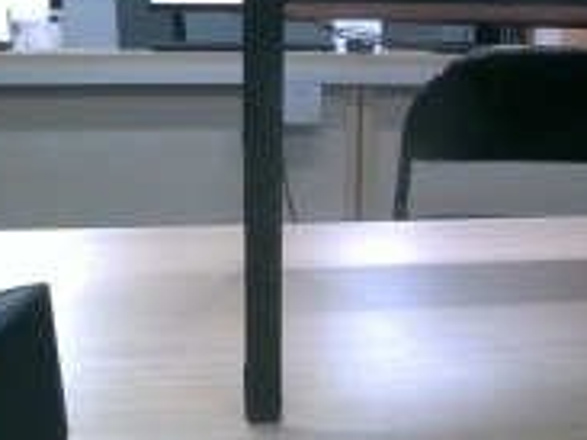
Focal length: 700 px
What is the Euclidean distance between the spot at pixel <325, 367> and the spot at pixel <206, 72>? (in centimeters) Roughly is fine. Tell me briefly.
About 120 centimetres.

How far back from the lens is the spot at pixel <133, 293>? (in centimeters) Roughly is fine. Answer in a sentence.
The depth is 42 centimetres.

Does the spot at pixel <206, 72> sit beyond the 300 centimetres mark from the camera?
no

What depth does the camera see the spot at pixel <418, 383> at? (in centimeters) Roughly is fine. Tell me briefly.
Roughly 30 centimetres from the viewpoint.

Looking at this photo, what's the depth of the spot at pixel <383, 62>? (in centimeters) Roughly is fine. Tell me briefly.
About 146 centimetres from the camera.

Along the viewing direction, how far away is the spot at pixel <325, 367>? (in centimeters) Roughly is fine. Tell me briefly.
32 centimetres or so.

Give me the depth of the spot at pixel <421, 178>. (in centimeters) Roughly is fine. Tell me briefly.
Estimated at 146 centimetres.

